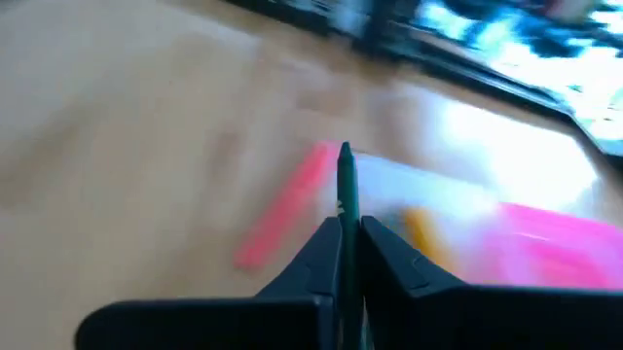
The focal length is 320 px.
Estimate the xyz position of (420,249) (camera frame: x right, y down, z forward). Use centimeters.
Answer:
(7.0, 5.0, 21.6)

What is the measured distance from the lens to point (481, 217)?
0.867 ft

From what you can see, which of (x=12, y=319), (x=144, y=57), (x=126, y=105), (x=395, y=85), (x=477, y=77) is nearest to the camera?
(x=12, y=319)

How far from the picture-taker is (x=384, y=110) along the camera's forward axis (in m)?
0.336

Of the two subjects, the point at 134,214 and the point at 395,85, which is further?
the point at 395,85

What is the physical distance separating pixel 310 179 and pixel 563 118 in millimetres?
479

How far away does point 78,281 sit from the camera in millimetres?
147

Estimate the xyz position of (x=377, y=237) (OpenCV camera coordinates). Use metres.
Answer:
(0.016, 0.016, 0.086)

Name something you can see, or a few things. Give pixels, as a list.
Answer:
- dark green pen (343, 180)

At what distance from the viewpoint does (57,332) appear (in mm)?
133

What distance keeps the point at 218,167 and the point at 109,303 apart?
3.98 inches

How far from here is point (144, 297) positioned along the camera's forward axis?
152 mm

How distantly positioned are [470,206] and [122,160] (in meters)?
0.265

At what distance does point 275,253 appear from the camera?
0.189m

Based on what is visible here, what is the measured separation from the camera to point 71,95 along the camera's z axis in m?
0.217

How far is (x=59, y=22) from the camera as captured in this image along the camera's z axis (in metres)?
0.262

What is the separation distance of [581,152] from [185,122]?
1.651ft

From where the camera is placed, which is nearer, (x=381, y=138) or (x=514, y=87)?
(x=381, y=138)
